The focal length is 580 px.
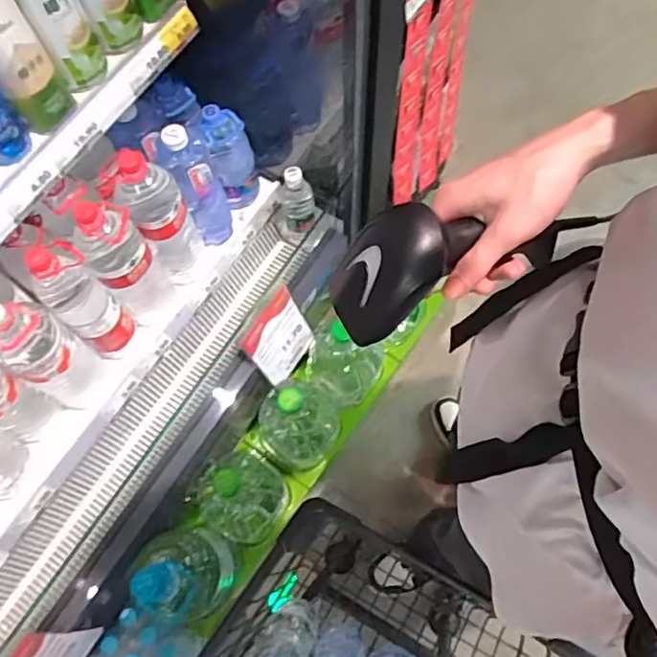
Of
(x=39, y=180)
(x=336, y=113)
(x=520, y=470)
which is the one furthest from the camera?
(x=336, y=113)

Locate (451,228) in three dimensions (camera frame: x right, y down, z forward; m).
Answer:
(0.086, -0.070, 0.403)

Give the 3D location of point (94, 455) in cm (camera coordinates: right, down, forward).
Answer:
(-43.0, 23.3, 106.4)

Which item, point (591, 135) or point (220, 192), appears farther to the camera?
point (220, 192)

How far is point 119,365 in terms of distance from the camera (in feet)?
3.515

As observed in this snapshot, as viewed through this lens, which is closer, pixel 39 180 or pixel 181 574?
pixel 39 180

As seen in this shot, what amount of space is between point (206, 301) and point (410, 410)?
1.847 ft

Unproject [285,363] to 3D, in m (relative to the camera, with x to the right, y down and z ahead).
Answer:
(-0.088, 0.073, 1.204)

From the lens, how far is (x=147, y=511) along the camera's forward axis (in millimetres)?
1136

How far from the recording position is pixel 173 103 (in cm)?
100.7

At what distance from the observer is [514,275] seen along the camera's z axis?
415mm

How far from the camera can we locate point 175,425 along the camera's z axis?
3.593 ft

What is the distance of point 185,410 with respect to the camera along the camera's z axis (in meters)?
1.094

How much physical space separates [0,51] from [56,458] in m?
0.673

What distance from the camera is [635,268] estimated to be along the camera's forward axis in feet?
1.156

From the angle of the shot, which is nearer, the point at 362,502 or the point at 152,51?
the point at 152,51

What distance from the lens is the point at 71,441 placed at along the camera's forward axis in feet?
3.449

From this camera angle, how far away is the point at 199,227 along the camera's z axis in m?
1.086

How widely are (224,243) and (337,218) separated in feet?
0.774

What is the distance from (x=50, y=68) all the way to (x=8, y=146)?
0.375 ft

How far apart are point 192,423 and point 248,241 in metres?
0.379

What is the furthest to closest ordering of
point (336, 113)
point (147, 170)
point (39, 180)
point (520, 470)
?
point (336, 113) > point (147, 170) > point (39, 180) > point (520, 470)

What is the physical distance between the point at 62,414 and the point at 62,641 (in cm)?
37.0
